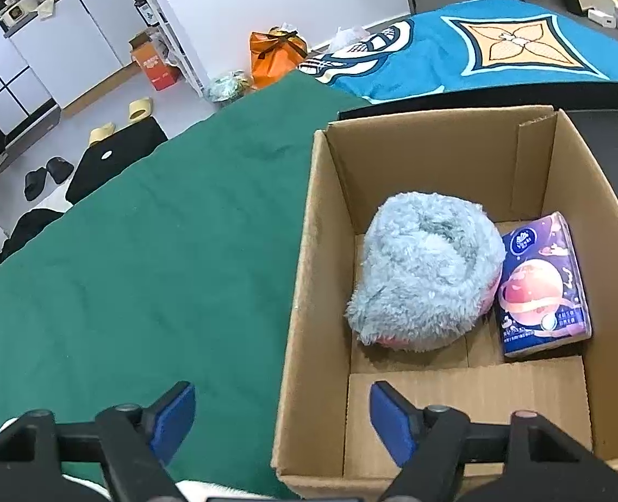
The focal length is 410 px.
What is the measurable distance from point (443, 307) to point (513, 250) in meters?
0.071

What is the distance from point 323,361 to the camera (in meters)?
0.176

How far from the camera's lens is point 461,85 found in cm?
39.9

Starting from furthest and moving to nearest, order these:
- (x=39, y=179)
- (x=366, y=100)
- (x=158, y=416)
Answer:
(x=39, y=179) > (x=366, y=100) > (x=158, y=416)

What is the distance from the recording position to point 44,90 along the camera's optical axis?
229.1 cm

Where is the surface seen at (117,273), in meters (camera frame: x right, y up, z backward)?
(-0.192, -0.019, -0.375)

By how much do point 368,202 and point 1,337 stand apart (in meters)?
0.444

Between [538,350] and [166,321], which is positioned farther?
[166,321]

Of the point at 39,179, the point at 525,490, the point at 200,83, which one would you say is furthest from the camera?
the point at 39,179

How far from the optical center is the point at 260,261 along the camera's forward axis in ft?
1.071

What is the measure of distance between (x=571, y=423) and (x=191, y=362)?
0.256m

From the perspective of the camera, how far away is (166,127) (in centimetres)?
151.2

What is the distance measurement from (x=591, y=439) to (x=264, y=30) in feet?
4.809

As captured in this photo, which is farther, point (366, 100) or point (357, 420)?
point (366, 100)

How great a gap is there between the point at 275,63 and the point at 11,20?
5.971 feet

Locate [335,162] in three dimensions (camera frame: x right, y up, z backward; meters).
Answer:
(0.017, 0.055, -0.249)

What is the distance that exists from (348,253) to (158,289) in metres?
0.185

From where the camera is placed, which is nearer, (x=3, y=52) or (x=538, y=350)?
(x=538, y=350)

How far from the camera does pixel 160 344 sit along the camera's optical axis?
304 millimetres

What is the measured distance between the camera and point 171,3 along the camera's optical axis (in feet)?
3.607

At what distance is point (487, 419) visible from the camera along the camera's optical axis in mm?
182

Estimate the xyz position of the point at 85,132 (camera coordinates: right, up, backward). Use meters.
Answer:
(-1.174, 0.665, -1.862)

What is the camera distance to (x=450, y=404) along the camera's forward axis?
19.5 centimetres
